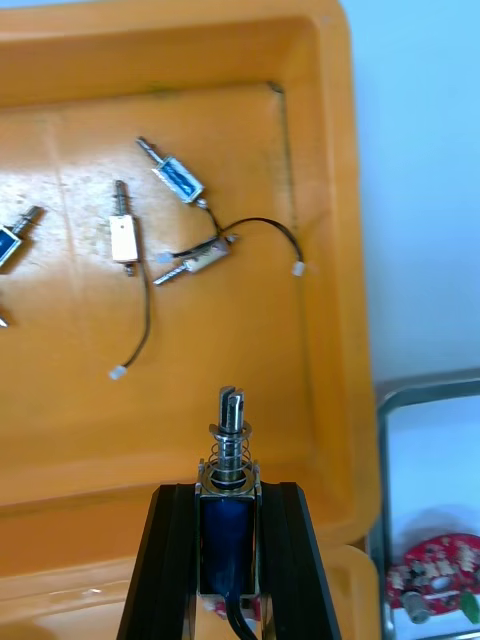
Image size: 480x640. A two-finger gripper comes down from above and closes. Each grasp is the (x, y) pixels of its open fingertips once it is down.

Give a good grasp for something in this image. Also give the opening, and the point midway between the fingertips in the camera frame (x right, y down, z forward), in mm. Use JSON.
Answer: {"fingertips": [[148, 190], [187, 149]], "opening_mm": 36, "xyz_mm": [-40, -91, 254]}

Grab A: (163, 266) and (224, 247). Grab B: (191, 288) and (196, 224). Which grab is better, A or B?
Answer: B

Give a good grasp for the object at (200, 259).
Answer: [[178, 233], [201, 285]]

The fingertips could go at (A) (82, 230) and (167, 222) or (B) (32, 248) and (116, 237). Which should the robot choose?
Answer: A

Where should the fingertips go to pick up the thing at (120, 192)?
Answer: [[97, 222], [153, 219]]

